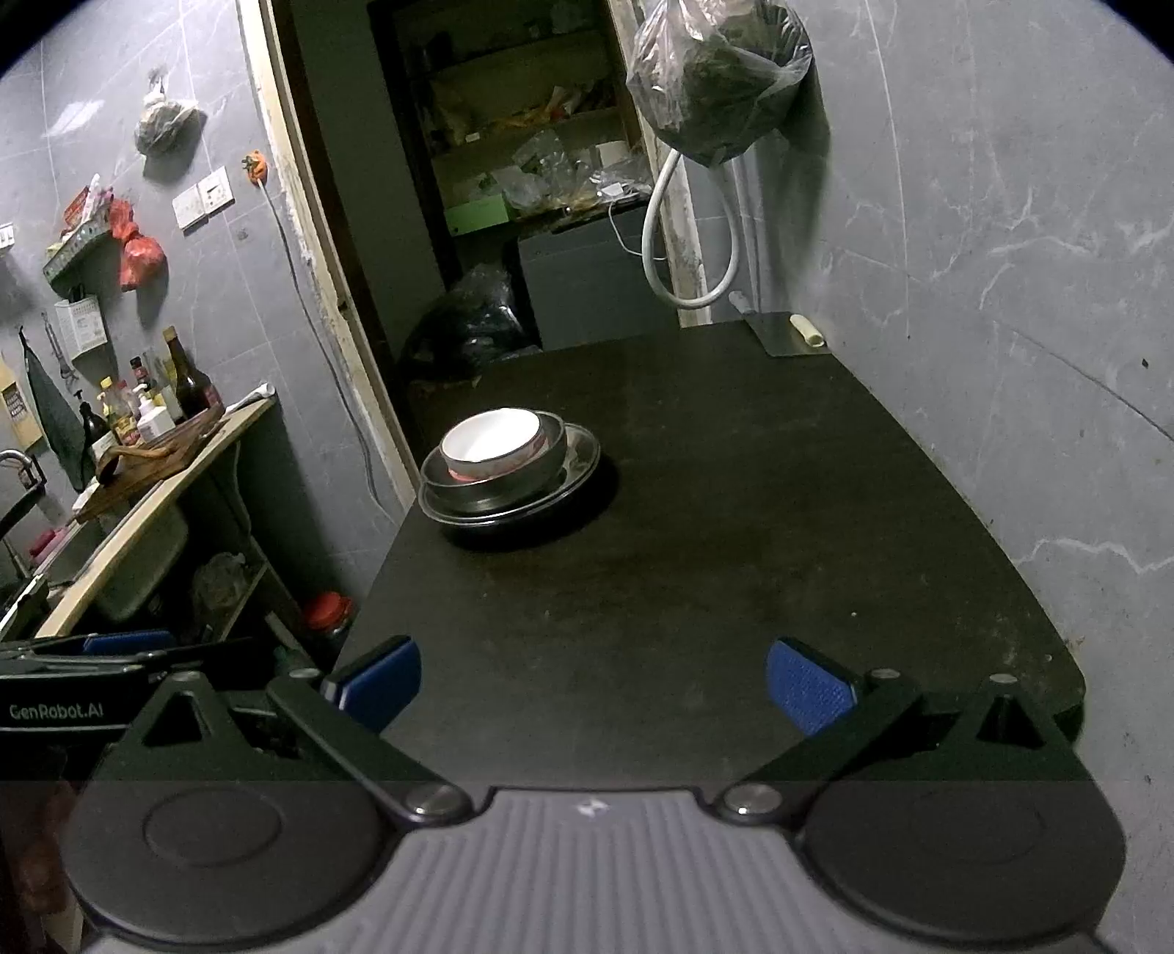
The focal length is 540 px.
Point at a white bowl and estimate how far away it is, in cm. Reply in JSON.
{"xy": [495, 442], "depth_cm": 43.6}
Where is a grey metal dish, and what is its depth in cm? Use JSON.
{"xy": [475, 498], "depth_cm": 42.0}
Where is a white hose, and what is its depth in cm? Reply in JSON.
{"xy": [706, 299], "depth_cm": 91.6}
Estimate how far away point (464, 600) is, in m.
0.391
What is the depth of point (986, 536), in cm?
31.7
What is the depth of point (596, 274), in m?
1.344
